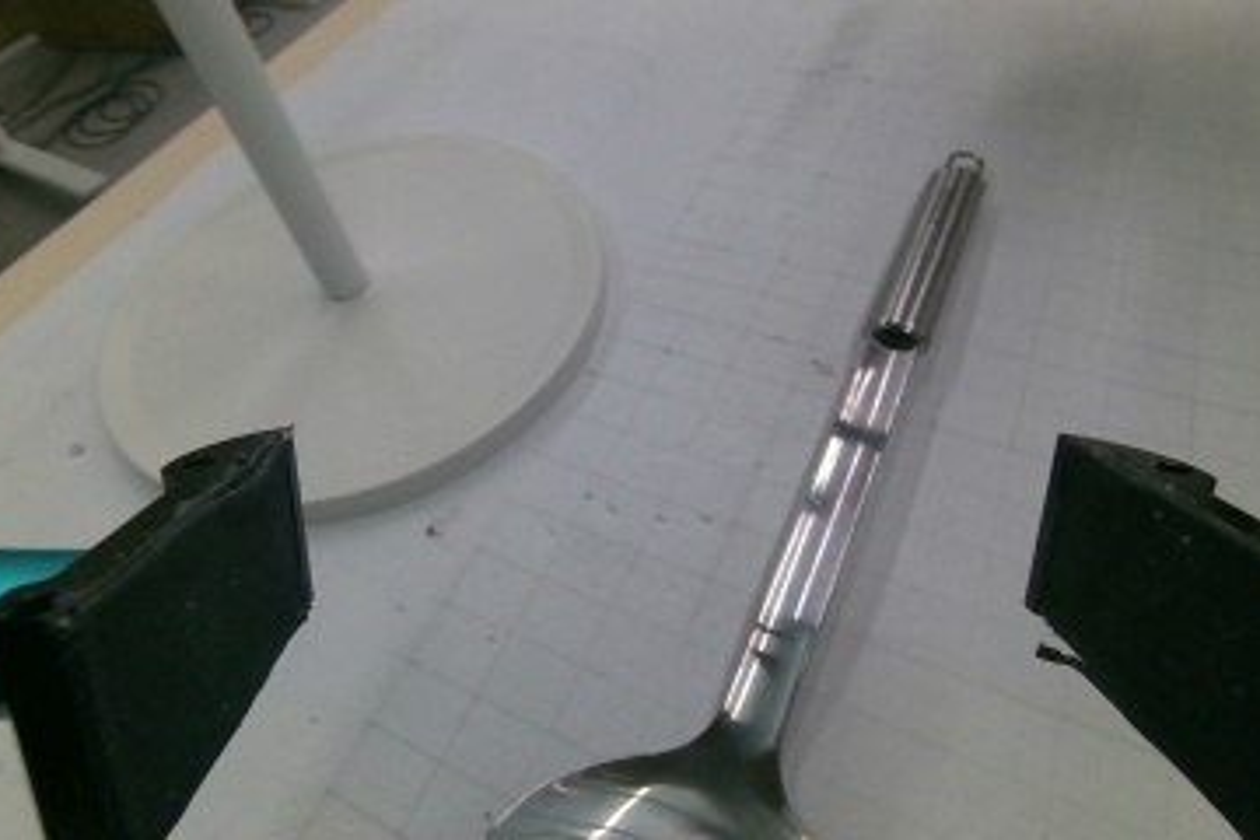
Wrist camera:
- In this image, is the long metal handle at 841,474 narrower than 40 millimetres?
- Yes
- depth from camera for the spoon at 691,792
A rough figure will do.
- About 190 millimetres
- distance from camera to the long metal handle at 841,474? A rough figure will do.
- About 243 millimetres
